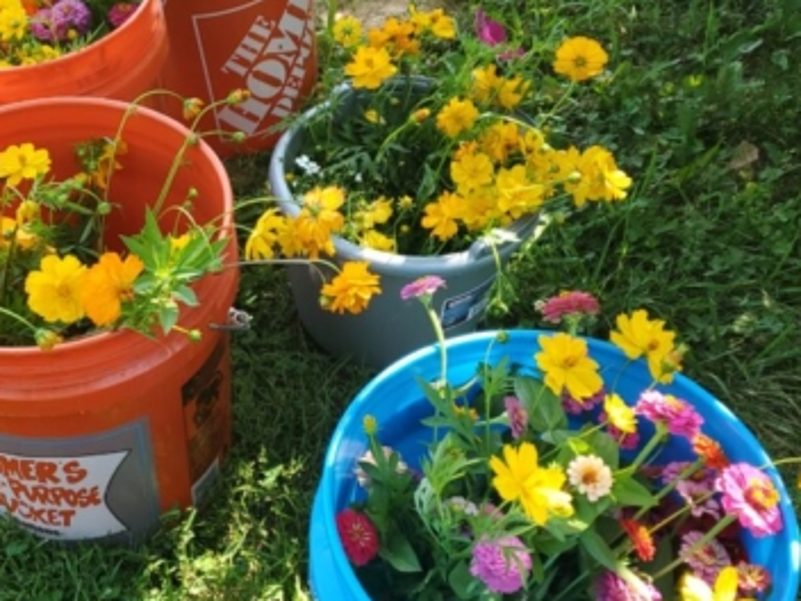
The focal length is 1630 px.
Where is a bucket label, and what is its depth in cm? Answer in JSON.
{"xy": [64, 479], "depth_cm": 130.1}
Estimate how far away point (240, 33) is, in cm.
162.2
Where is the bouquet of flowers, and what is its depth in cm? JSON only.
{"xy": [440, 135], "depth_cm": 148.2}
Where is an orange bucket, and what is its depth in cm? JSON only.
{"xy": [94, 385], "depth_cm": 120.9}
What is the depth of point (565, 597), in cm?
115.2
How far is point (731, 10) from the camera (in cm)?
182.0
